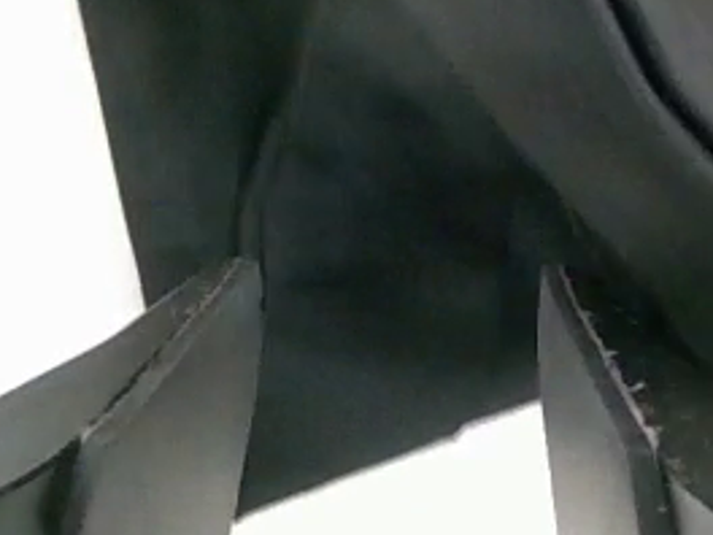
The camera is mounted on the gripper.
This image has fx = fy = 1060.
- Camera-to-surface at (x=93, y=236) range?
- 161 millimetres
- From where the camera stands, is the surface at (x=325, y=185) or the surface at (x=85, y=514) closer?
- the surface at (x=85, y=514)
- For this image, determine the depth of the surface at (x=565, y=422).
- 122 millimetres
